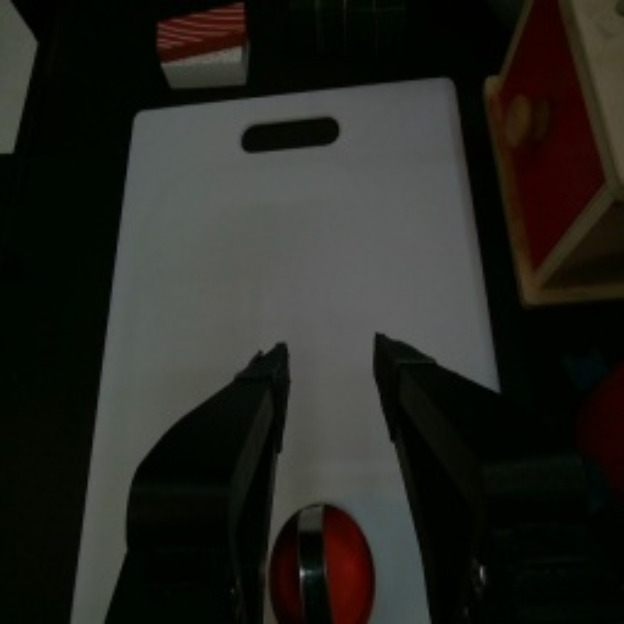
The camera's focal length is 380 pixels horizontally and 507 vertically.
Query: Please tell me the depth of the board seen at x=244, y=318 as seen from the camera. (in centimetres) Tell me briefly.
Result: Estimated at 25.0cm.
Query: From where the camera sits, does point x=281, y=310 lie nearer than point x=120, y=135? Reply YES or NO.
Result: YES
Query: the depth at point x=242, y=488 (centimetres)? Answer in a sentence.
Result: I'd estimate 7.9cm.
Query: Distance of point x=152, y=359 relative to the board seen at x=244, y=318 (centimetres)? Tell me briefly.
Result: About 6.3cm apart.
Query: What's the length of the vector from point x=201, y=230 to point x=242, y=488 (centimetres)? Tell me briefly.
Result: 21.1cm
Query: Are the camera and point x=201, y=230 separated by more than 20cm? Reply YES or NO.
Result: YES
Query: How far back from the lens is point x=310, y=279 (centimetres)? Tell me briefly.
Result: 25.3cm from the camera.
